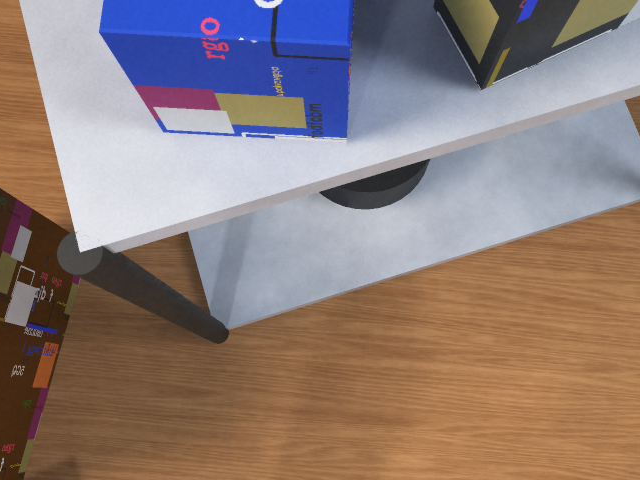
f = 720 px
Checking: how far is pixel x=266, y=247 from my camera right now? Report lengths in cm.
Around 56.7 cm.
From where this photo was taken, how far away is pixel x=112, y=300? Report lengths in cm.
Around 57.5 cm.
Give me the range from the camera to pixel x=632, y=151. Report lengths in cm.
Around 57.8 cm.
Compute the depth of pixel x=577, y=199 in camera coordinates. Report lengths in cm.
Around 57.0 cm.
